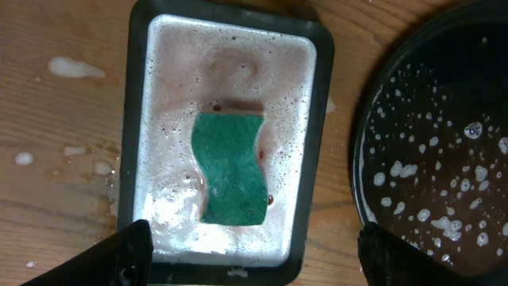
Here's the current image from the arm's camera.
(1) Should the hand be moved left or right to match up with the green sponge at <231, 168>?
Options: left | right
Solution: left
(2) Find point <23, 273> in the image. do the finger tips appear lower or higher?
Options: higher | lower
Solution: higher
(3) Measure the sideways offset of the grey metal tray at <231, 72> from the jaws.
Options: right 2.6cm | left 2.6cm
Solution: left 2.6cm
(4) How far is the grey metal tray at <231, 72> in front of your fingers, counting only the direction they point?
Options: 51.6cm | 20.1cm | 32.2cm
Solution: 20.1cm
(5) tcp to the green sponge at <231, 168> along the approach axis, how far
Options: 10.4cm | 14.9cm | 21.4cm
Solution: 14.9cm
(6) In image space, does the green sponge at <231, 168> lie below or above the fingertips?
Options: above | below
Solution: above
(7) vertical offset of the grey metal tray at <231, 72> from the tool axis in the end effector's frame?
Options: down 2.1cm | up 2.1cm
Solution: up 2.1cm
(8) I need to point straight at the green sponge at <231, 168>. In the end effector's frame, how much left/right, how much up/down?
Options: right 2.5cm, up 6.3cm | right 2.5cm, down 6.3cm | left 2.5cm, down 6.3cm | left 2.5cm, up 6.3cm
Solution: left 2.5cm, down 6.3cm
